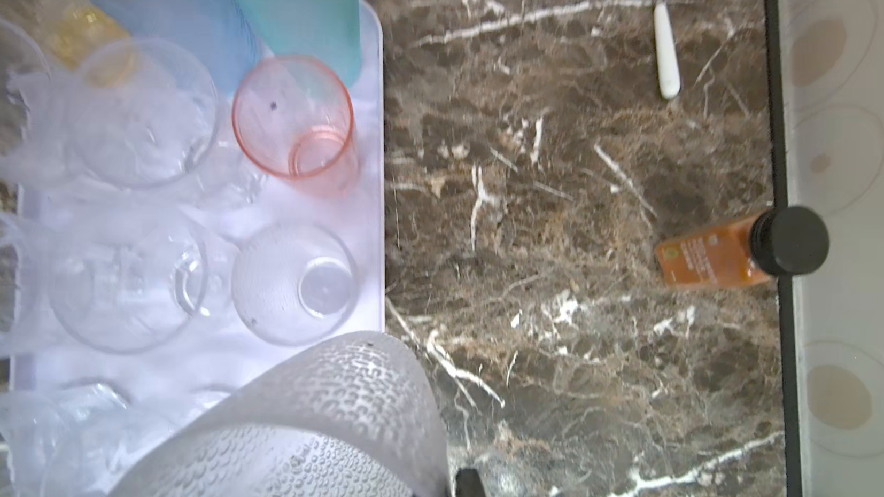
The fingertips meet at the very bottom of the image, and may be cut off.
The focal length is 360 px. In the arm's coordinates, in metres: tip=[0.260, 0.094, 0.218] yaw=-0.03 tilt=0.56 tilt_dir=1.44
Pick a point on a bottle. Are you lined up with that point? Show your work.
Bottle: at (775, 243)
Going straight down, the gripper lands at: (428, 373)
Error right in the image ≈ 0.211 m
Error up in the image ≈ 0.085 m
Image right, in the arm's axes = (cos(yaw), sin(yaw)) = (cos(-0.03), sin(-0.03)) = (1.000, -0.030)
Image up, in the arm's axes = (-sin(yaw), cos(yaw)) = (0.030, 1.000)
Move = error right × image right + error up × image up = 0.211 × (1.000, -0.030) + 0.085 × (0.030, 1.000) = (0.214, 0.079) m
Goal = tip + move = (0.260, 0.094) + (0.214, 0.079) = (0.474, 0.173) m
Length of the move = √(0.214² + 0.079²) = 0.228 m
Lined up (within 0.02 m)? 0.228 ≥ 0.02, so no
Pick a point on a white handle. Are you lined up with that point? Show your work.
White handle: at (665, 36)
Going straight down, the gripper lands at: (428, 373)
Error right in the image ≈ 0.216 m
Error up in the image ≈ 0.285 m
Image right, in the arm's axes = (cos(yaw), sin(yaw)) = (cos(-0.03), sin(-0.03)) = (1.000, -0.030)
Image up, in the arm's axes = (-sin(yaw), cos(yaw)) = (0.030, 1.000)
Move = error right × image right + error up × image up = 0.216 × (1.000, -0.030) + 0.285 × (0.030, 1.000) = (0.225, 0.279) m
Goal = tip + move = (0.260, 0.094) + (0.225, 0.279) = (0.485, 0.373) m
Length of the move = √(0.225² + 0.279²) = 0.358 m
Lined up (within 0.02 m)? 0.358 ≥ 0.02, so no
